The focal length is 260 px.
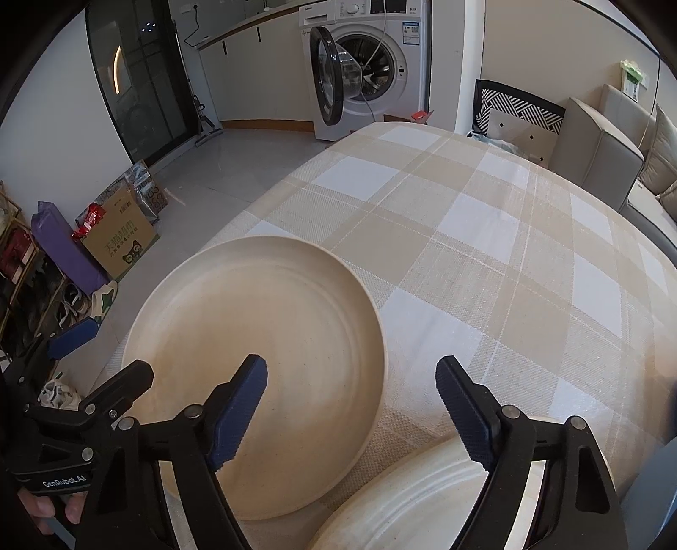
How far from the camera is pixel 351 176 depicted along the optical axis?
10.86 inches

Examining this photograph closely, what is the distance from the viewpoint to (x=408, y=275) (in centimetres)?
19.4

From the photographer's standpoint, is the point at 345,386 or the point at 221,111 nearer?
the point at 345,386

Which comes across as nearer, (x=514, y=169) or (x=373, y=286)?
(x=373, y=286)

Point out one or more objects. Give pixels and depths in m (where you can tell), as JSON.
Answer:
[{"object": "ridged plate", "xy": [406, 504], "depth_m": 0.100}, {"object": "checked tablecloth", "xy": [466, 237], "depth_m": 0.213}, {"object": "checked table", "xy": [487, 237], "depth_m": 0.212}, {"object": "beige plate", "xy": [271, 364]}]

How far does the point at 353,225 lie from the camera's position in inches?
8.99

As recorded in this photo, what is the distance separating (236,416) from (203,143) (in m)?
2.30

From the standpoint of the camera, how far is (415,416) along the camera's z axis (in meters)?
0.14

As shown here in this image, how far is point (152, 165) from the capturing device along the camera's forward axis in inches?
55.02

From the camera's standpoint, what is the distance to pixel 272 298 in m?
0.19

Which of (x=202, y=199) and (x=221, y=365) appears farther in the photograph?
(x=202, y=199)

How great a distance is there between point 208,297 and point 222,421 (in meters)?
0.15

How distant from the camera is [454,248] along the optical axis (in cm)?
20.6

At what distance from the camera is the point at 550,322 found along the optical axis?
0.16 m

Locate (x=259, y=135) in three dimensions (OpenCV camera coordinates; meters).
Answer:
(-0.638, -1.101, 1.493)

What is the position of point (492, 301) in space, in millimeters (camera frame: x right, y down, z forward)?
(107, 7, 176)

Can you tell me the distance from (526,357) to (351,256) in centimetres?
15.6

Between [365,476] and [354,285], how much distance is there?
116 millimetres
